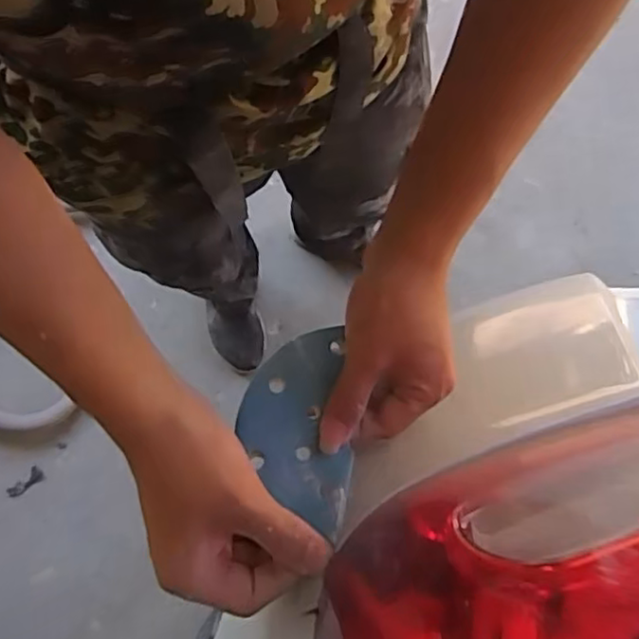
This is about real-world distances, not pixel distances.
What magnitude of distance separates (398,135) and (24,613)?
0.96 meters

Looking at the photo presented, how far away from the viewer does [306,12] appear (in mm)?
369

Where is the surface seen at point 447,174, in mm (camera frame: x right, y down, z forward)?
(73, -85, 368)

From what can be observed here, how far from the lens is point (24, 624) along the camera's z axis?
109.2 cm

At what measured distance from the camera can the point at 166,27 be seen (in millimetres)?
294

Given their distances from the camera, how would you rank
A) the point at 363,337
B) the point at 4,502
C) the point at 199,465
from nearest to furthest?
the point at 199,465
the point at 363,337
the point at 4,502

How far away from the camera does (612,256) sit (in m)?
1.36

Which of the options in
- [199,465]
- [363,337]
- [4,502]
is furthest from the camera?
[4,502]

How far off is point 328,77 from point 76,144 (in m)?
0.19

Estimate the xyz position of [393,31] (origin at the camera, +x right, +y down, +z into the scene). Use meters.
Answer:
(0.058, -0.227, 0.481)

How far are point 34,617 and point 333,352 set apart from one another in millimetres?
926

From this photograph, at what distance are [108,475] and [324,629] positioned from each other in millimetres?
906

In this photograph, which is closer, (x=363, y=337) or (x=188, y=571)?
(x=188, y=571)

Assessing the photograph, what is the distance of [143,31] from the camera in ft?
0.97

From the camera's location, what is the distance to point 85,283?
354 millimetres

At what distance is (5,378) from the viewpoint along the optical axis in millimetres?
1165

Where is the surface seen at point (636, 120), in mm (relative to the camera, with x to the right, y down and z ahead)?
(703, -446, 1414)

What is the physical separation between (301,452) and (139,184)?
0.796 ft

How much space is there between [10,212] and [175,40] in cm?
13.1

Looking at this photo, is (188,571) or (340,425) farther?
(340,425)

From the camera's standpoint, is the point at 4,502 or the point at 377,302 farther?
the point at 4,502

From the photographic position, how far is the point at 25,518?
45.26 inches

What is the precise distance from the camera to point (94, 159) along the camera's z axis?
1.518 feet
